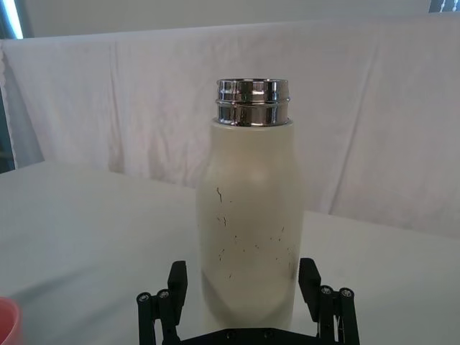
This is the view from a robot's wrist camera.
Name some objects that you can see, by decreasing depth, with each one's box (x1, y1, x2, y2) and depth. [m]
white cloth: [1, 16, 460, 236]; 0.448 m
cream metal bottle: [196, 79, 303, 331]; 0.144 m

